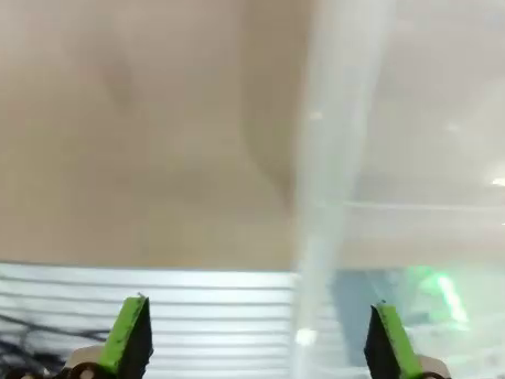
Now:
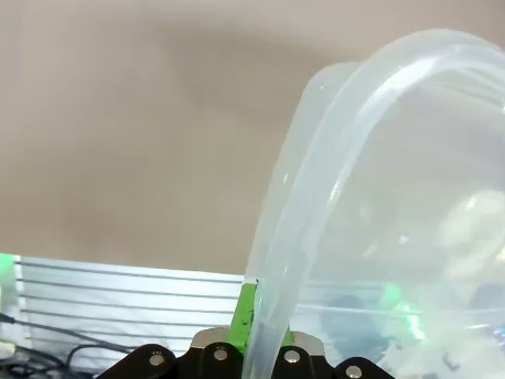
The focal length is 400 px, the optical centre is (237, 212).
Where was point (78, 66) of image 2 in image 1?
out of view
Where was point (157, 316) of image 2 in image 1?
[109, 294]
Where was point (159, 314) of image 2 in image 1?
[111, 292]
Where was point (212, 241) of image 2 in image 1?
[70, 223]
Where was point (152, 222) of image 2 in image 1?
out of view
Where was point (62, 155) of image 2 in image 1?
out of view
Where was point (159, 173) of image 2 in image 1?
out of view
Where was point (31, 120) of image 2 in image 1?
out of view
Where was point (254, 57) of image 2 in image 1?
out of view
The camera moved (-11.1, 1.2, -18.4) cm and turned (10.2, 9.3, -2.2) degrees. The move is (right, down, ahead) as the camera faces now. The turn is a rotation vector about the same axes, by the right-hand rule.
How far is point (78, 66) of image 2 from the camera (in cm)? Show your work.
Match in image 1: out of view, so can't triangulate
Estimated depth ≈ 28.7 cm
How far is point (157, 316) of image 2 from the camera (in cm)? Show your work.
Match in image 1: (109, 294)
Lens distortion: too large to triangulate
Estimated depth ≈ 59.8 cm
